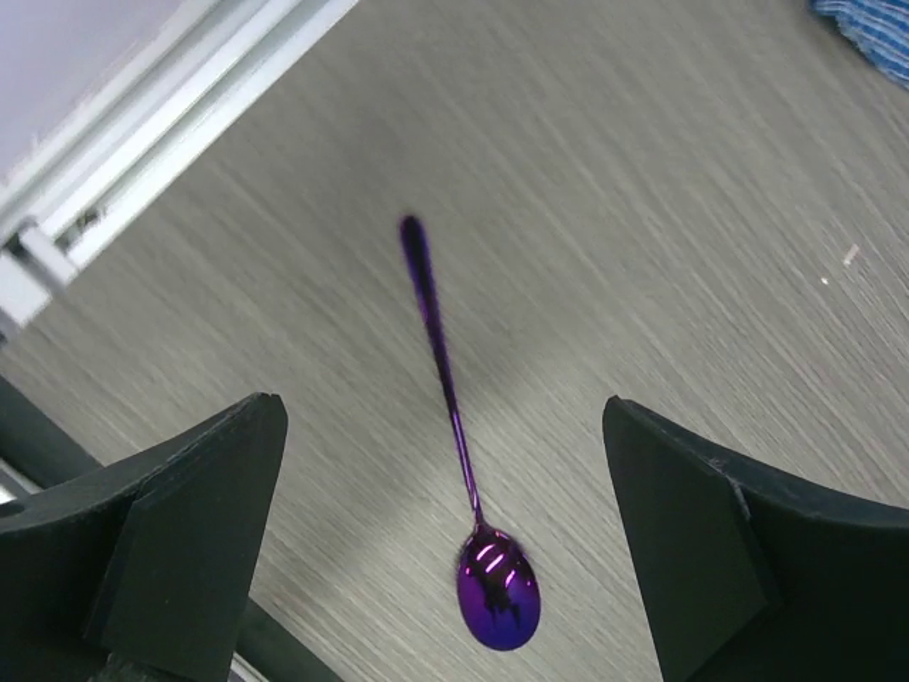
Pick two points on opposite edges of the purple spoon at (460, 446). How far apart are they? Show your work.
Actual size: about 20.7 cm
Endpoints: (404, 219), (512, 650)
Size in pixels = sqrt((512 - 404)^2 + (650 - 219)^2) = 444 px
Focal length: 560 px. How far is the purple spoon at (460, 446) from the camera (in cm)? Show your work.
Distance from the camera = focal length * actual size / size in pixels = 560 * 20.7 / 444 = 26.1 cm
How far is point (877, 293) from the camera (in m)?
0.277
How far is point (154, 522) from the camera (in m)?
0.083
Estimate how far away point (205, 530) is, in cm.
10.0
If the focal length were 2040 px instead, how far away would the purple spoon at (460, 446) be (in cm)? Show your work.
Distance from the camera = focal length * actual size / size in pixels = 2040 * 20.7 / 444 = 95.1 cm
